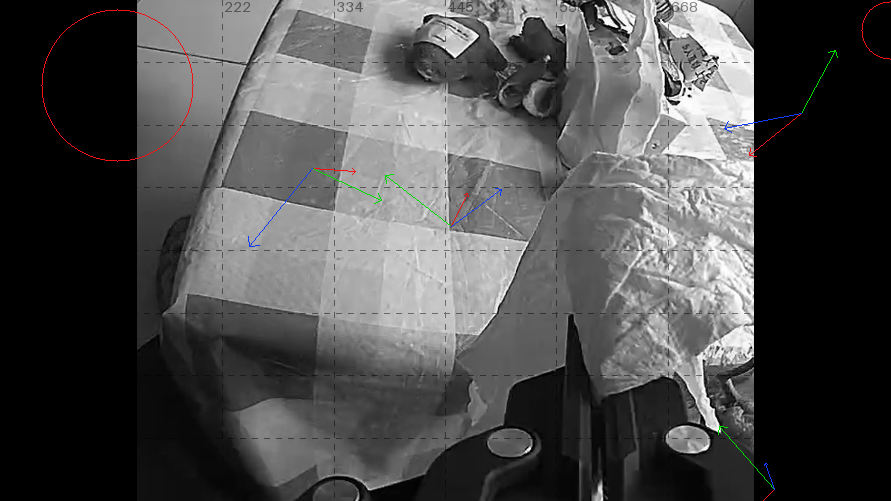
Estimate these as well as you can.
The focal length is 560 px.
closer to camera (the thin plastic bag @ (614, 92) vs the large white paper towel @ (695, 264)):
The large white paper towel
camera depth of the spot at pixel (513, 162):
310 millimeters
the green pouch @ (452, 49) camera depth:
327 millimeters
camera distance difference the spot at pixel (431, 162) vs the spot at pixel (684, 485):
220 millimeters
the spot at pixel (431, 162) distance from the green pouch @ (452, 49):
84 millimeters
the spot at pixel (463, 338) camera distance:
228 millimeters
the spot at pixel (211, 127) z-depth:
855 millimeters
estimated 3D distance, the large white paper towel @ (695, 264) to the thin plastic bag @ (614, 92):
234 millimeters
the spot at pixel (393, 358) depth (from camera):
222 millimeters
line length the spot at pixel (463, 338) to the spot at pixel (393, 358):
30 millimeters
